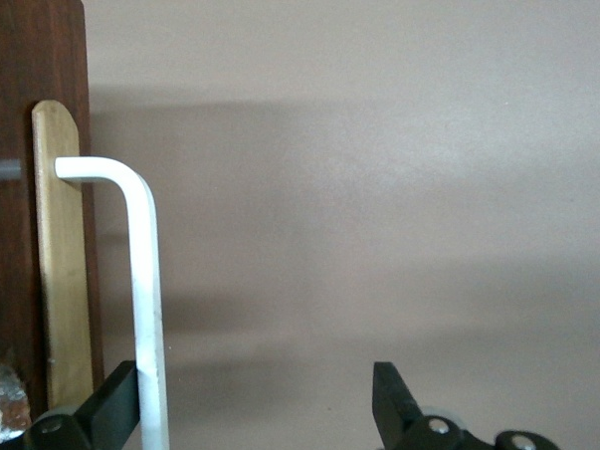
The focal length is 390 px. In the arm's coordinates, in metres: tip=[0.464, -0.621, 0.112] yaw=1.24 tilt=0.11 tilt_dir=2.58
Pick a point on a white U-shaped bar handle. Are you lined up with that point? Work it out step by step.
White U-shaped bar handle: at (81, 169)
Spot straight below the gripper: (267, 330)
Gap right in the picture ~ -0.062 m
Gap up in the picture ~ 0.090 m
Picture right, in the arm's axes = (cos(yaw), sin(yaw)) = (cos(1.24), sin(1.24)) = (0.325, 0.946)
Picture up, in the arm's axes = (-sin(yaw), cos(yaw)) = (-0.946, 0.325)
Move = gap right * picture right + gap up * picture up = -0.062 * (0.325, 0.946) + 0.090 * (-0.946, 0.325) = (-0.105, -0.029) m
Target = tip + move = (0.464, -0.621) + (-0.105, -0.029) = (0.359, -0.650) m
Length of the move = sqrt((-0.105)**2 + (-0.029)**2) = 0.109 m
Lined up (within 0.02 m)? 0.109 >= 0.02, so no
